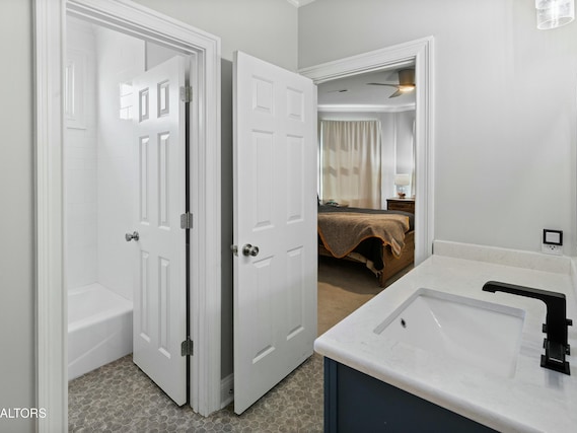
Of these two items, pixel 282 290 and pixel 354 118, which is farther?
pixel 354 118

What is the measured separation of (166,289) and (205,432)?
2.56ft

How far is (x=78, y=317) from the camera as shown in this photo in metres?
2.54

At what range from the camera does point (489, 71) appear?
1698 millimetres

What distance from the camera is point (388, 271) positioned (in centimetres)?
423

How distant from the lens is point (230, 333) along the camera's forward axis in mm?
2034

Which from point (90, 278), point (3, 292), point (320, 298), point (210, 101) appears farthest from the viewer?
point (320, 298)

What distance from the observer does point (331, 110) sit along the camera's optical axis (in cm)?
753

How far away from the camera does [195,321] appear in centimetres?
187

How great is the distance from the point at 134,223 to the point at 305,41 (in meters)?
1.72

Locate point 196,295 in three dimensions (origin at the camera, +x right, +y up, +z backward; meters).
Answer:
(-0.50, -0.43, -1.85)

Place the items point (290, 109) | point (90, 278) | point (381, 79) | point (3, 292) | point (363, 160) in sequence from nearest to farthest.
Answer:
point (3, 292) < point (290, 109) < point (90, 278) < point (381, 79) < point (363, 160)

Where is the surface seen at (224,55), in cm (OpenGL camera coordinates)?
(-35, 89, -188)

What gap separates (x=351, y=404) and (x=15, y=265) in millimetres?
1188

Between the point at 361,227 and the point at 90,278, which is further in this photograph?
the point at 361,227

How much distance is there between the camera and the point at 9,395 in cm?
117

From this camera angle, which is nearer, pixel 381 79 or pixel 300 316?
pixel 300 316

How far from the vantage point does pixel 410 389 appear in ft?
2.51

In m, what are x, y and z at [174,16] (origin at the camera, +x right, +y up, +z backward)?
(-0.54, 0.94, -1.61)

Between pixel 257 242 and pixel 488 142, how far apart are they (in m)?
1.28

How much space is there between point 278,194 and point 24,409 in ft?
4.82

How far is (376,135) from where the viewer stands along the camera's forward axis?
7570 mm

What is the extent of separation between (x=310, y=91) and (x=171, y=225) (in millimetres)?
1247
